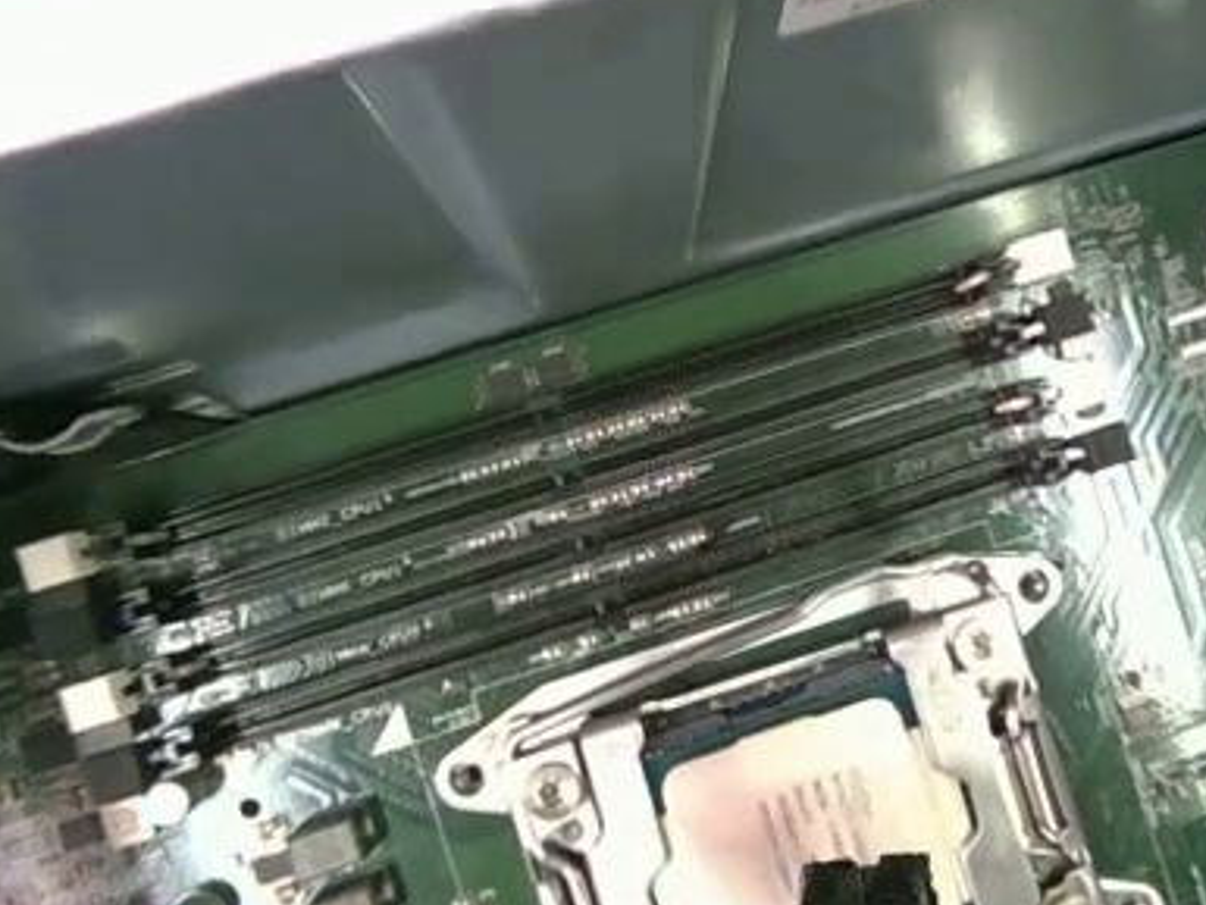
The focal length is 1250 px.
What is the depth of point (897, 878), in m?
0.14
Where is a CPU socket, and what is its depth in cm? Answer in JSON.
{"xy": [859, 724], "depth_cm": 19.1}
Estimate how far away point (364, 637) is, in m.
0.19
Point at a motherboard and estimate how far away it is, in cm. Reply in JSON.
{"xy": [1082, 537], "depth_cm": 20.4}
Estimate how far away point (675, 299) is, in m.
0.20
